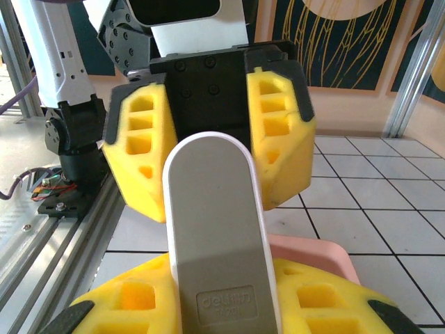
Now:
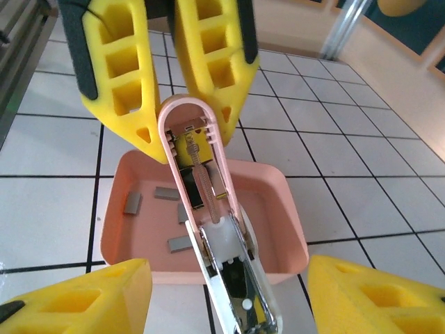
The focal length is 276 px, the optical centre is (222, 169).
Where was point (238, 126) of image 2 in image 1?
[301, 206]
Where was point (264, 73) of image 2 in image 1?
[325, 157]
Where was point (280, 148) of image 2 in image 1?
[345, 226]
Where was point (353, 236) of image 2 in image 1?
[440, 322]
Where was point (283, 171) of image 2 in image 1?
[346, 248]
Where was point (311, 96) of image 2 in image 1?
[376, 174]
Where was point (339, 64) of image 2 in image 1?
[405, 140]
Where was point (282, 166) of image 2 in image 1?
[347, 244]
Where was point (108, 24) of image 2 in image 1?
moved
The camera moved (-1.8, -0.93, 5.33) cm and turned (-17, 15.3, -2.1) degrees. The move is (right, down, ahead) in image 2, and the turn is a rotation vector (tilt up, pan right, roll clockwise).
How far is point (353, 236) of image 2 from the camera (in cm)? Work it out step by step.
In image 1: (440, 322)
Lens distortion: small
Corrected for the turn = (440, 322) rotated by (17, -15.3, 2.1) degrees = (322, 219)
Disparity in x = 322 - 353 = -31 px
Pixels from centre = 322 - 222 = 100 px
Depth = (focal length × move right - pixels from centre × move ahead) / disparity = (276 × (-1.8) - 100 × 5.33) / (-31) = (-496.8 - 533) / (-31) = -1029.8 / (-31) = 33.2 cm
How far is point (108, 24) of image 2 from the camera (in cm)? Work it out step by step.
In image 1: it moved, so can't triangulate
Depth by eye ≈ 9.2 cm
